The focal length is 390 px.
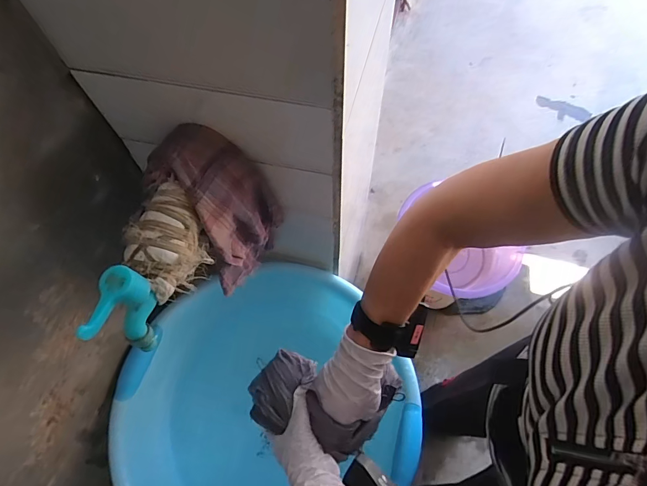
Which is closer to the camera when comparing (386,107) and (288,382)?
(288,382)

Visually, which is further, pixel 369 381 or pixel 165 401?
pixel 165 401

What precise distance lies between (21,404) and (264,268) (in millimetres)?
350

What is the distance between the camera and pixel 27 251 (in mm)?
396

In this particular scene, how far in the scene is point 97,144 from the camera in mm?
452

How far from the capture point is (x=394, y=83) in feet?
5.62

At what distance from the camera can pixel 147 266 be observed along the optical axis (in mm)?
358

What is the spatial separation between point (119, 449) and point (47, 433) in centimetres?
10.3

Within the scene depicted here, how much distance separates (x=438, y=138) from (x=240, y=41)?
1.34 m

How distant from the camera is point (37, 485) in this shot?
486 millimetres

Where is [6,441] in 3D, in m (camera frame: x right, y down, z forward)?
(-0.344, 0.216, 0.426)

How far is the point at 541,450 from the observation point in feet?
0.87

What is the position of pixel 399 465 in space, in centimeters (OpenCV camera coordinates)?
(10.2, 29.9, 52.8)

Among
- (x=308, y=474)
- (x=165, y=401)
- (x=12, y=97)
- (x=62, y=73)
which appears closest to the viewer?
(x=12, y=97)

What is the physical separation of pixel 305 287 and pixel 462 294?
49.1 cm

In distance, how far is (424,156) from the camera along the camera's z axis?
5.213ft

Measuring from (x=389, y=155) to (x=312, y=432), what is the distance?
50.38 inches

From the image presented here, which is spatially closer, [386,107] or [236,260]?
[236,260]

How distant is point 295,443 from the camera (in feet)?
1.48

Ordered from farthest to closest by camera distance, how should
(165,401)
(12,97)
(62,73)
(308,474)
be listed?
(165,401) → (308,474) → (62,73) → (12,97)

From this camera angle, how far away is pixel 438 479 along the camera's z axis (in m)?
1.08

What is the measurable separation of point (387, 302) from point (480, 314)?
99.8 cm

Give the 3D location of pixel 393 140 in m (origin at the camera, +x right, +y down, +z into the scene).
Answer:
(0.285, -0.419, 1.598)
